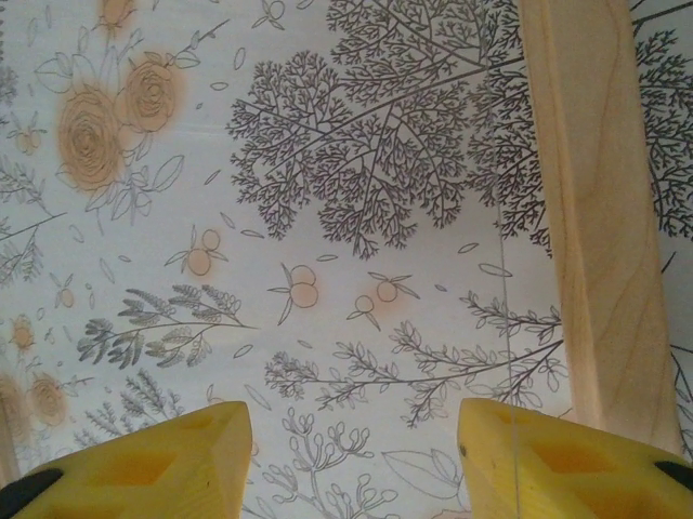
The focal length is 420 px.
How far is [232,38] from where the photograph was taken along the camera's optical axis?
0.14m

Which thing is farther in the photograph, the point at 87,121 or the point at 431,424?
the point at 87,121

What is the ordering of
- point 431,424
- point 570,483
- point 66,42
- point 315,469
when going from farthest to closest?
point 66,42, point 315,469, point 431,424, point 570,483

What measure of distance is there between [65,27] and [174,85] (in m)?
0.07

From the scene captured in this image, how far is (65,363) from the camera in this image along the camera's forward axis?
0.692 feet

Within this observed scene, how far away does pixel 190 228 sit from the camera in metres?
0.16

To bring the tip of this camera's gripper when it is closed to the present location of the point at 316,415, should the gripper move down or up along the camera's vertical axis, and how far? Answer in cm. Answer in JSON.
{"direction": "down", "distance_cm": 2.1}

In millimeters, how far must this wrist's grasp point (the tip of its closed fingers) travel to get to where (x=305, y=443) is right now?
72

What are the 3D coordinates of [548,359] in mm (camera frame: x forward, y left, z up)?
(116, -55, -28)

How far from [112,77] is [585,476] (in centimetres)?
20.0

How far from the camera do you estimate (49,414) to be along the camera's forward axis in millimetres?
224

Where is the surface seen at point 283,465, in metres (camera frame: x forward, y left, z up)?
(0.161, 0.025, -0.079)

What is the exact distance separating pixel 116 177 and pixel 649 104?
0.611 feet

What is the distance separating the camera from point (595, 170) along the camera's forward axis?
9.8 centimetres

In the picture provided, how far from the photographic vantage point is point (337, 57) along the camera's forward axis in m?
0.13

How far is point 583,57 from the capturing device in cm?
9.7

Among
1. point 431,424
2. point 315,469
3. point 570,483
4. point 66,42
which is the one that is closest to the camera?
point 570,483

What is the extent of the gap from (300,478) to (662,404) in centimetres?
12.0

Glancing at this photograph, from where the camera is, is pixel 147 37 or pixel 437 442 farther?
pixel 147 37

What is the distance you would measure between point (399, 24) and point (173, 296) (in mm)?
130

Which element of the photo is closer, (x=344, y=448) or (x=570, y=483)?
(x=570, y=483)

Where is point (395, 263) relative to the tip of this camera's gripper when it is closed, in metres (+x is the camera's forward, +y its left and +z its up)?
(0.037, -0.013, 0.034)

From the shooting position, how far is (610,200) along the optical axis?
3.84 inches

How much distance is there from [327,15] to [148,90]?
0.08 metres

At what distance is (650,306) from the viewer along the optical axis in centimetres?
9.7

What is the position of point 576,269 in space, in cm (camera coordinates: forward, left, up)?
(10.3, -5.6, -0.3)

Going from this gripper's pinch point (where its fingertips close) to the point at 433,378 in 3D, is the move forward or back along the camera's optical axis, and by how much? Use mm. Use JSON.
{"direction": "forward", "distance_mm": 38}
